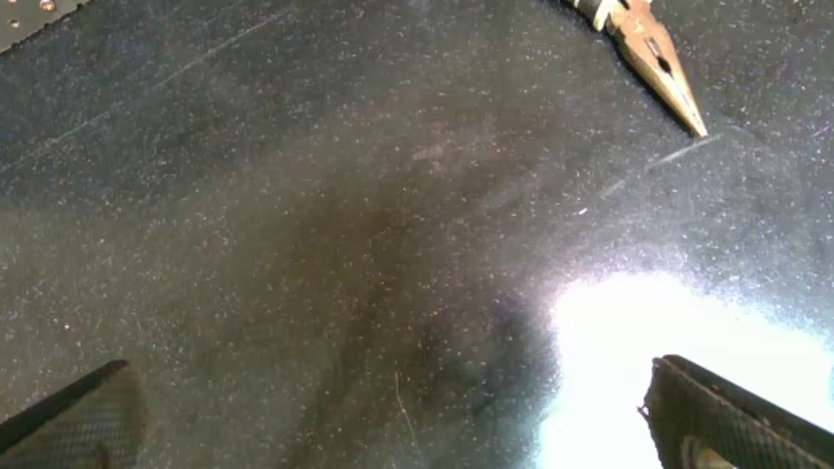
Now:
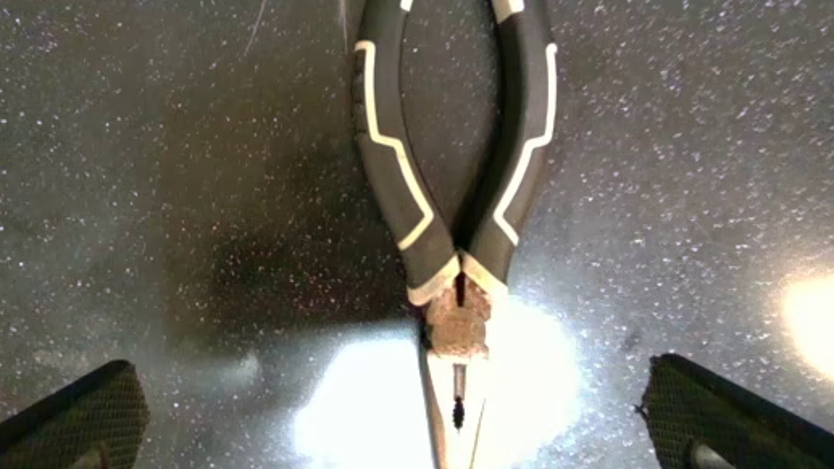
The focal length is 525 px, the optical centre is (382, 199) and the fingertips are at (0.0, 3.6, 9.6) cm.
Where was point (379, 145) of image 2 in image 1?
out of view
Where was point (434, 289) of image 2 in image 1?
[606, 8]
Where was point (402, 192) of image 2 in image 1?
out of view
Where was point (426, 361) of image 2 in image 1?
[625, 48]
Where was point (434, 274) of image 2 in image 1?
out of view
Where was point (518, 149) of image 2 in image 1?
out of view
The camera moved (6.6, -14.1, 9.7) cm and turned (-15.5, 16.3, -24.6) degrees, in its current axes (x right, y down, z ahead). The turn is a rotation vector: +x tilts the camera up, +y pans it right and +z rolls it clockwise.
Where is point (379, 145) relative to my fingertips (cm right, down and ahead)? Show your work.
Same point in image 1: out of view, so can't triangulate
Estimated depth ~ 13.8 cm
Right of the camera = (x - centre x) * depth / focal length = (379 - 382) * 13.8 / 525 = -0.1 cm
Down from the camera = (y - centre y) * depth / focal length = (145 - 199) * 13.8 / 525 = -1.4 cm
From the fingertips = (right, down, depth) - fingertips = (-0.1, -1.4, 13.8) - (0.0, 3.6, 9.6) = (-0.1, -5.0, 4.2) cm
If I closed now, would that point be between the fingertips? no
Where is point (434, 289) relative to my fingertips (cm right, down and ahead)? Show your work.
Same point in image 1: (606, 8)
Lens distortion: small
With the camera's turn undone = (606, 8) rotated by (15.5, -16.3, 24.6) degrees = (552, -53)
Disparity in y = -53 - 289 = -342 px
Pixels from centre = -53 - 199 = -252 px
Depth = (focal length * move down - pixels from centre * move ahead) / disparity = (525 * (-14.1) - (-252) * 9.7) / (-342) = (-7402.5 - (-2444.4)) / (-342) = -4958.1 / (-342) = 14.5 cm
Right of the camera = (x - centre x) * depth / focal length = (434 - 382) * 14.5 / 525 = 1.4 cm
Down from the camera = (y - centre y) * depth / focal length = (289 - 199) * 14.5 / 525 = 2.5 cm
From the fingertips = (right, down, depth) - fingertips = (1.4, 2.5, 14.5) - (0.0, 3.6, 9.6) = (1.4, -1.1, 4.9) cm
If I closed now, would that point be between the fingertips? no
